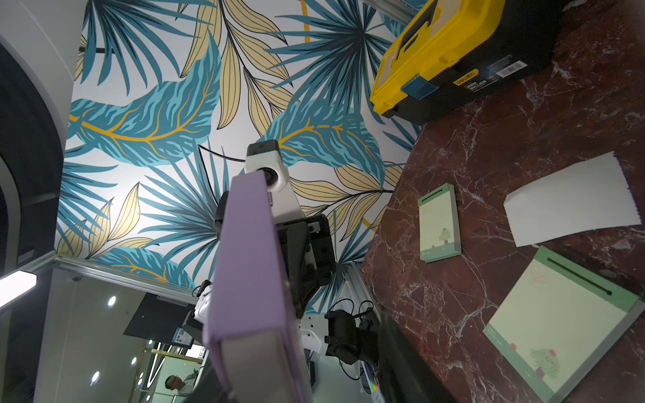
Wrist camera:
### Would turning the camera to the left make the green binding strip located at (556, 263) drift toward the edge of the frame?
yes

### Is there more horizontal room between the green binding strip and the left edge of the photo than between it and the right edge?
yes

